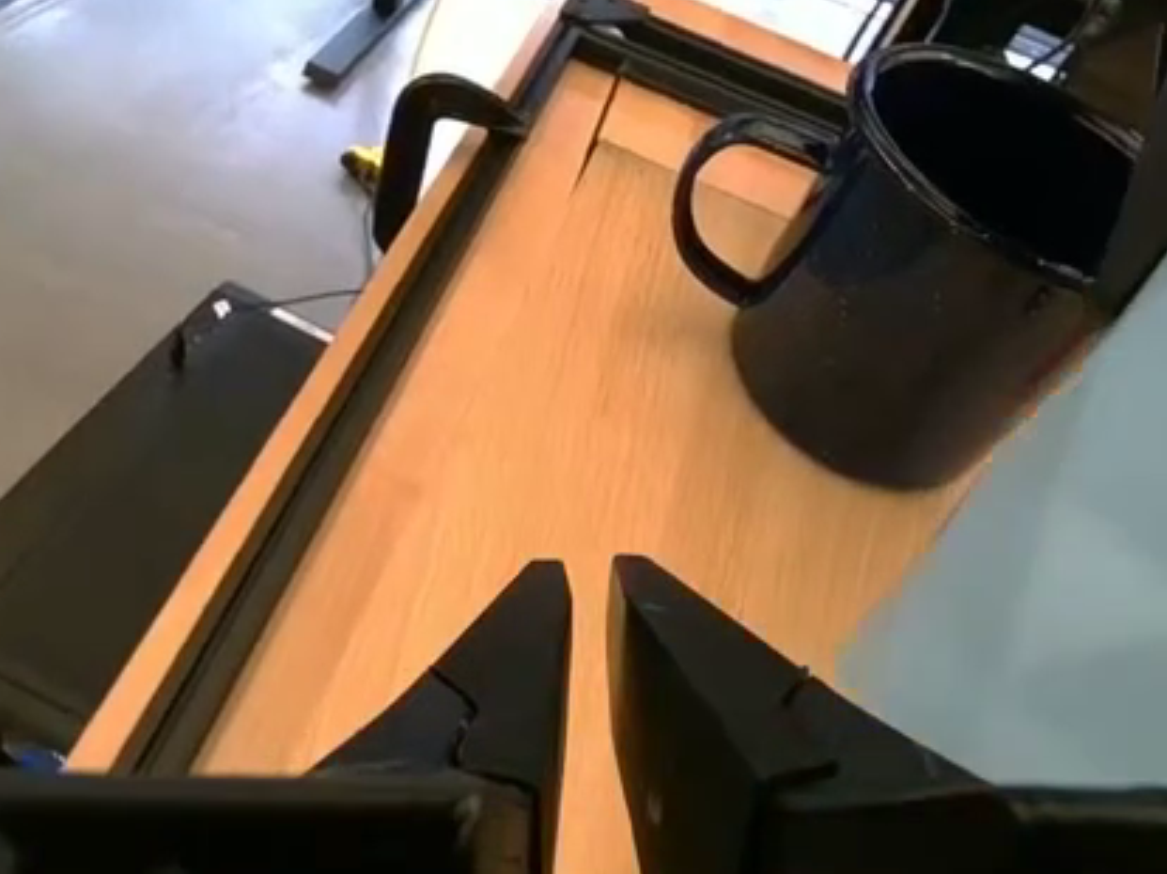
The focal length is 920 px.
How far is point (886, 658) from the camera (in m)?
0.15
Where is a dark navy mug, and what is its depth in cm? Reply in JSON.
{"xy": [911, 319], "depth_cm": 22.8}
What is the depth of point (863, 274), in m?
0.23
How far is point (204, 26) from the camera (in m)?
2.04
